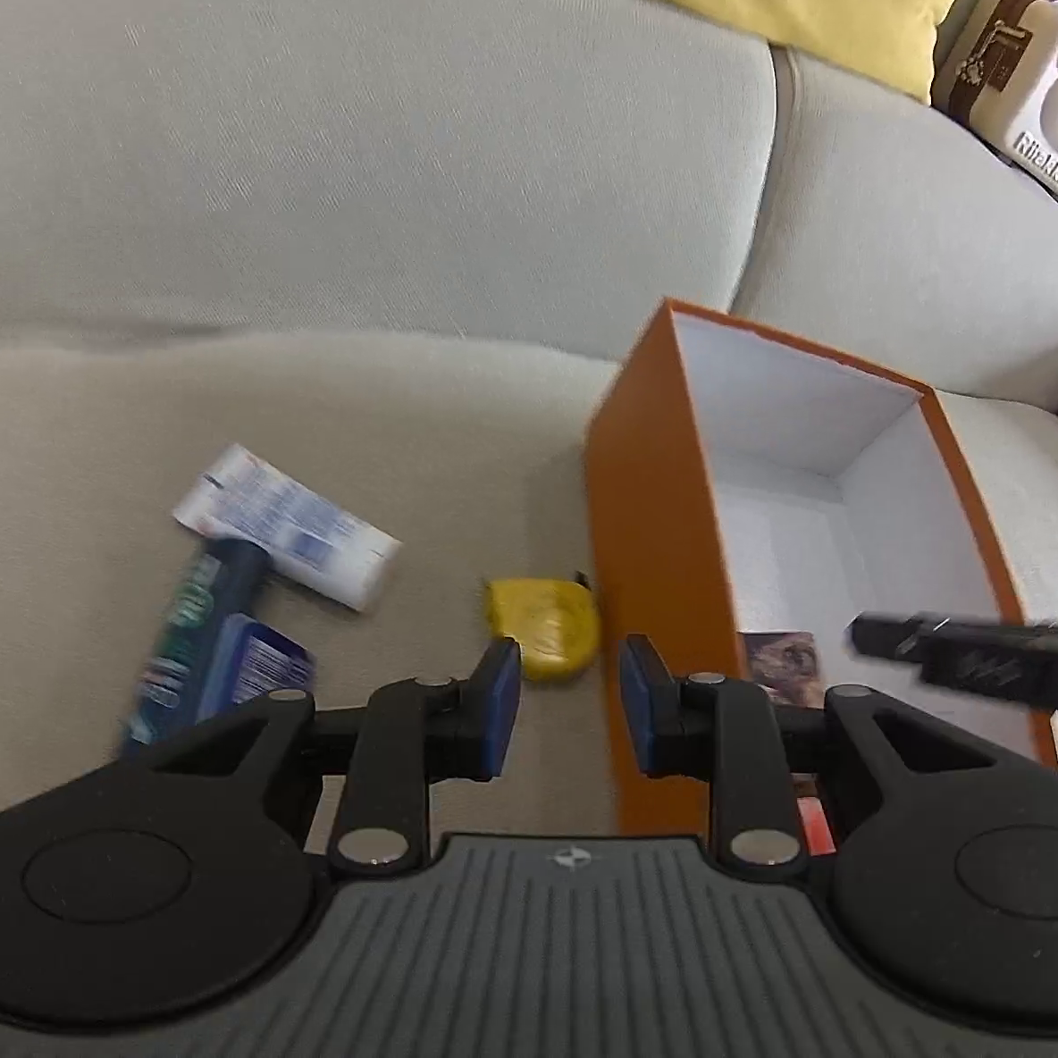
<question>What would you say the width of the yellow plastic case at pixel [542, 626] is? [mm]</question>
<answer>56 millimeters</answer>
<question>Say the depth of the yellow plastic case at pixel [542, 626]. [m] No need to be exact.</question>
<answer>0.32 meters</answer>
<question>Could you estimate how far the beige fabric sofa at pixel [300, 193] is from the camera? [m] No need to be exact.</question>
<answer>0.39 meters</answer>
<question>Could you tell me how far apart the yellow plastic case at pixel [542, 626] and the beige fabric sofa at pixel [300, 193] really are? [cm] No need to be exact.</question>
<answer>33 centimeters</answer>
